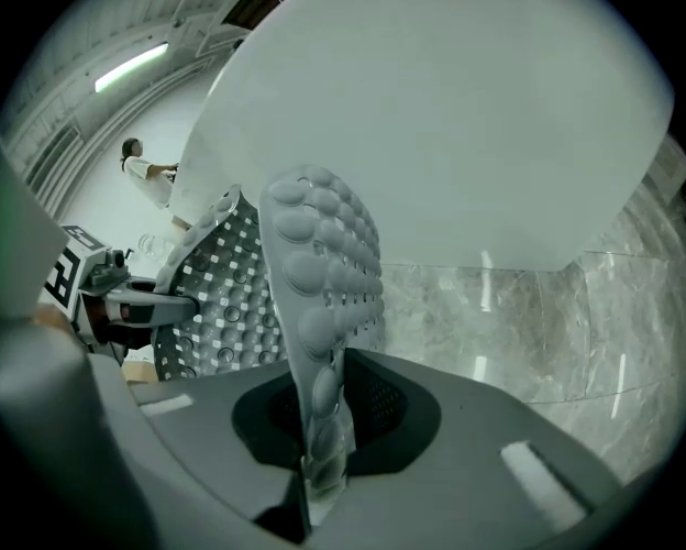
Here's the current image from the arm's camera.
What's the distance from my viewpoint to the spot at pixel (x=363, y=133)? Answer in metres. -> approx. 0.199 metres
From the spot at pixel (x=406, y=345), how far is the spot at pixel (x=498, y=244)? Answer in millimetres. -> approx. 334 millimetres
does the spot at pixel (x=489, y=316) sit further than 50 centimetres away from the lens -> no
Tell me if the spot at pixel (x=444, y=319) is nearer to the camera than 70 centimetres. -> yes
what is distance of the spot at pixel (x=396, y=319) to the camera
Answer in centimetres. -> approx. 44.6 centimetres
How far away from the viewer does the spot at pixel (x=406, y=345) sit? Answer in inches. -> approx. 16.0 inches
